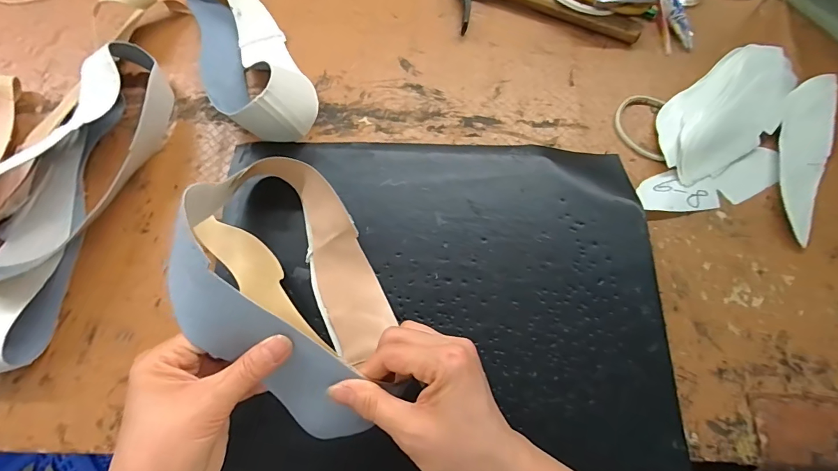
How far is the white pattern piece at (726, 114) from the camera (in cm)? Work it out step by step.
Opposite edges: (665, 162), (791, 63)
Real size ≈ 18.4 cm
Size in pixels = √((791 − 665)² + (162 − 63)²) = 160 px
Focal length ≈ 400 px
Distance from the camera = focal length × real size ÷ size in pixels = 400 × 18.4 ÷ 160 = 46.0 cm
